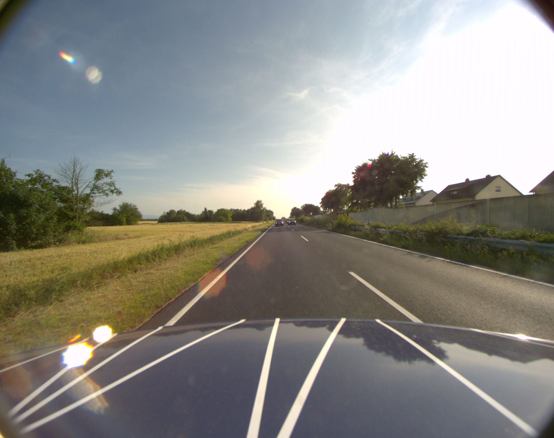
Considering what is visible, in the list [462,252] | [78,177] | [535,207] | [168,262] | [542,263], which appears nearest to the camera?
[542,263]

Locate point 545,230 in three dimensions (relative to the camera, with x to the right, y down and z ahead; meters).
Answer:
(19.46, 0.63, 14.16)

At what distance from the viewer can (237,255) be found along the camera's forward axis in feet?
30.9

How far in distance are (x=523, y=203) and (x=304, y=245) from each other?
726 inches

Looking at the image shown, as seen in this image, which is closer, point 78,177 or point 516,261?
point 516,261

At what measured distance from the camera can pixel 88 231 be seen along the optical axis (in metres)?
23.1

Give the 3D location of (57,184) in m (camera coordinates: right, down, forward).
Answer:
(-26.09, -4.37, 22.99)

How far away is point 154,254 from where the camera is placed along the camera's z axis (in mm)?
10683

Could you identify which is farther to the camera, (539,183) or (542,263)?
(539,183)

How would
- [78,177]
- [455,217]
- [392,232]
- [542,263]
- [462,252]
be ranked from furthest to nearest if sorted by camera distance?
[78,177], [455,217], [392,232], [462,252], [542,263]

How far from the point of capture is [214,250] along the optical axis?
12041mm

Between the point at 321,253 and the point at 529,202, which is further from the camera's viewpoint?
the point at 529,202

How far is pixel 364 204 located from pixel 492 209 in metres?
33.3

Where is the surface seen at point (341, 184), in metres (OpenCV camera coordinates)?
(25.36, -14.64, 77.72)

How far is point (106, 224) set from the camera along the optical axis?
26822 mm

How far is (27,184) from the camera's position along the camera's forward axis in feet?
53.2

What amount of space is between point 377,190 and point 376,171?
17.7 ft

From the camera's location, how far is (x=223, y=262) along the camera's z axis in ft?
26.1

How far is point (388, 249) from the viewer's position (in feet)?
32.0

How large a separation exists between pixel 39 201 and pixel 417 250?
26.6 meters

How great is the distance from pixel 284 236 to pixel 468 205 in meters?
19.2

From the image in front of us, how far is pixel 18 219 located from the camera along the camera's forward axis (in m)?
14.4

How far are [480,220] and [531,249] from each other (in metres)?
18.2
